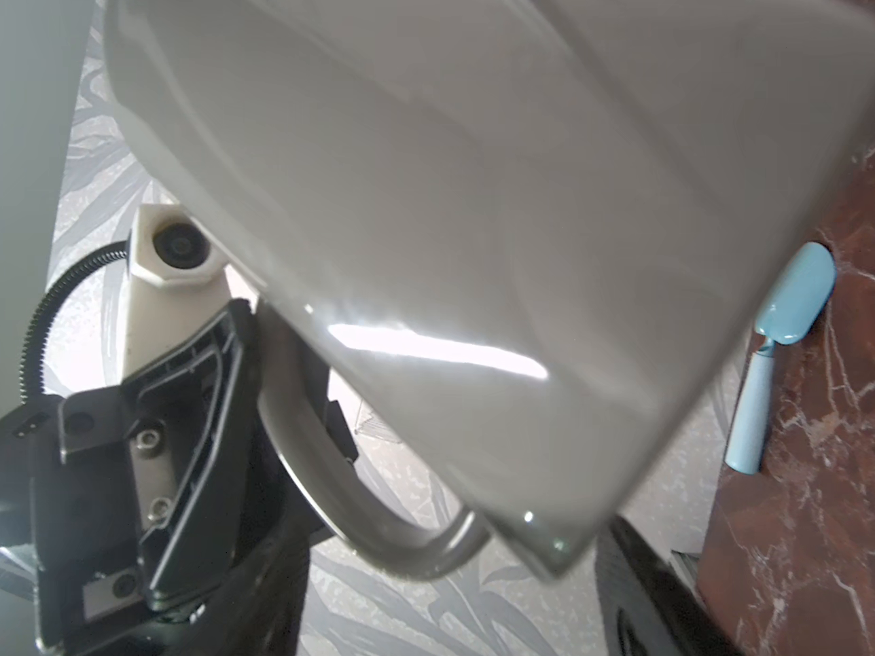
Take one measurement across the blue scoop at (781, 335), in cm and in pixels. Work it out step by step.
Physical size ~ 20.3 cm
Endpoints: (728, 465), (819, 244)
Size in pixels = sqrt((819 - 728)**2 + (465 - 244)**2) = 239 px
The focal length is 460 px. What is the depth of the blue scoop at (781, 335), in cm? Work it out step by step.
Depth = focal length * physical size / size in pixels = 460 * 20.3 / 239 = 39.1 cm
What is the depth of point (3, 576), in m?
0.686
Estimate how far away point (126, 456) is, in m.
0.147
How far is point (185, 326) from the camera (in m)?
0.191
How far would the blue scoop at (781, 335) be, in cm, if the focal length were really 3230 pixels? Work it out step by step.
Depth = focal length * physical size / size in pixels = 3230 * 20.3 / 239 = 274.3 cm
